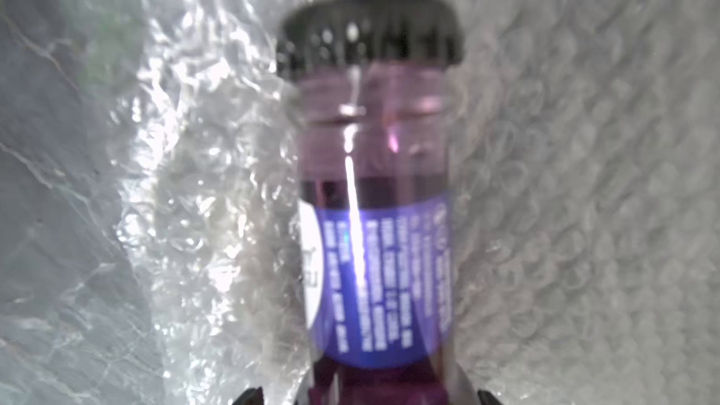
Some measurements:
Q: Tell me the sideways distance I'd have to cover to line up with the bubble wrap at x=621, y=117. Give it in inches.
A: right: 2.6 in
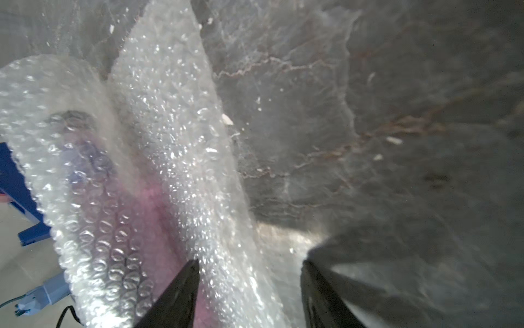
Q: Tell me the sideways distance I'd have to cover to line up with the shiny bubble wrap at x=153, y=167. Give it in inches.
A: left: 3.3 in
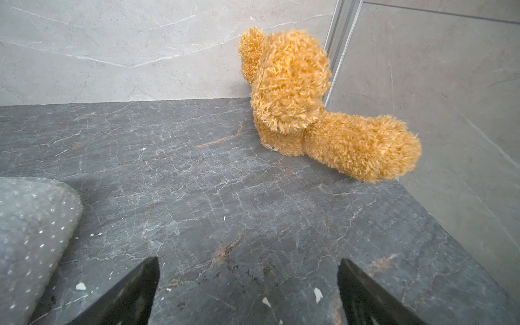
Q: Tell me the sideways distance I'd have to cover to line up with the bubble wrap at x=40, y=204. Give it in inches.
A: left: 7.0 in
